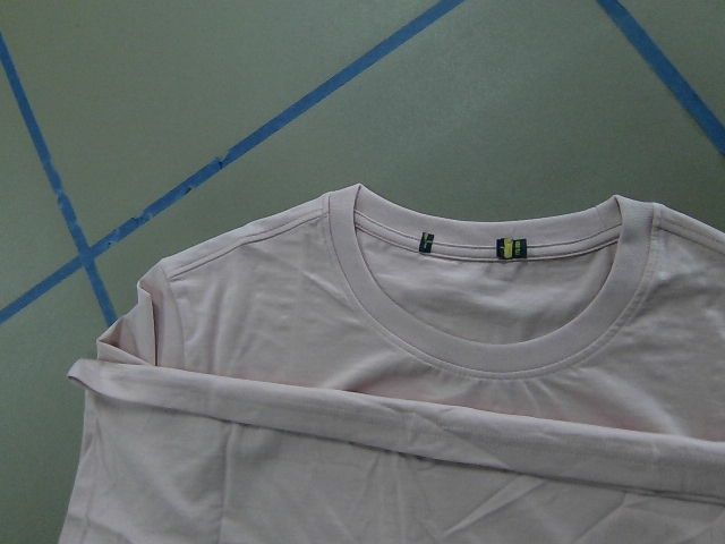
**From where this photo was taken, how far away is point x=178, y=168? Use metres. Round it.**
roughly 0.38 m

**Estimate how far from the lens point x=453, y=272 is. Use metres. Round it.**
roughly 0.32 m

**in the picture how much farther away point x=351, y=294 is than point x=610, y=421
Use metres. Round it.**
roughly 0.05 m

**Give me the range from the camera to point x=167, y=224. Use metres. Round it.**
roughly 0.38 m

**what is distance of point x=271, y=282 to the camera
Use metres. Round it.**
roughly 0.35 m

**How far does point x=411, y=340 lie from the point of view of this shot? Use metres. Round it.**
roughly 0.32 m

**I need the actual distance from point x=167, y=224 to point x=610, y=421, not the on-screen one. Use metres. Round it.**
roughly 0.31 m

